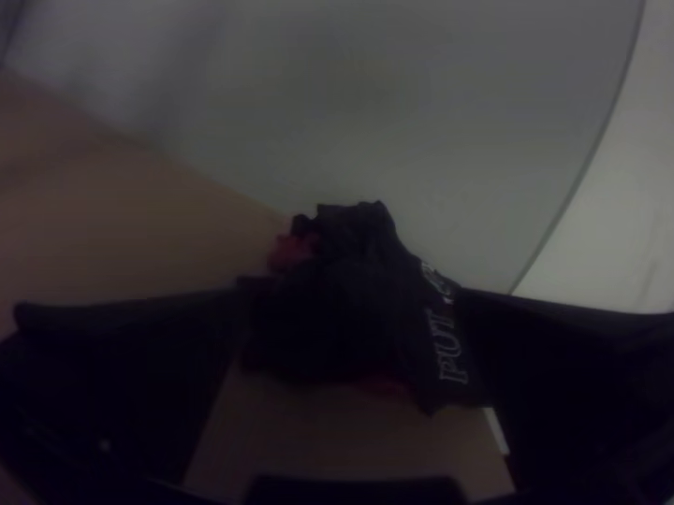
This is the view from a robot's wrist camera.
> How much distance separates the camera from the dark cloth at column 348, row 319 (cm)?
26.4 cm
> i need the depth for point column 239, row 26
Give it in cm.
51.1 cm
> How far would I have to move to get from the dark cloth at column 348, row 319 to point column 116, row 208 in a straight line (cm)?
30.5 cm
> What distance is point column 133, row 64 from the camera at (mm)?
531 mm
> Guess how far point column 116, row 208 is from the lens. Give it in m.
0.325 m
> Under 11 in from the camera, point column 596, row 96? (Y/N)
N
